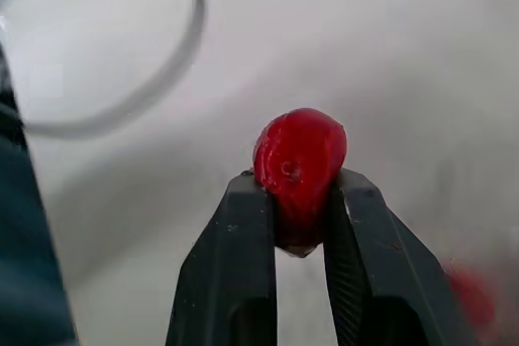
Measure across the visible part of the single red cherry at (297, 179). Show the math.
Physical size ≈ 1.6 cm
Edges: (254, 168), (328, 188)
Size in the image = sqrt((328 - 254)^2 + (188 - 168)^2) = 77 px
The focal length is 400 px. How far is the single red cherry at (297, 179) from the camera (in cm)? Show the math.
Distance from the camera = focal length * physical size / size in the image = 400 * 1.6 / 77 = 8.3 cm
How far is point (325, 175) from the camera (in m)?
0.080
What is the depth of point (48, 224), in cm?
30.0
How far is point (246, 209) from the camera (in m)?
0.072
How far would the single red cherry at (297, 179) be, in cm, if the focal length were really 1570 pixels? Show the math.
Distance from the camera = focal length * physical size / size in the image = 1570 * 1.6 / 77 = 32.6 cm
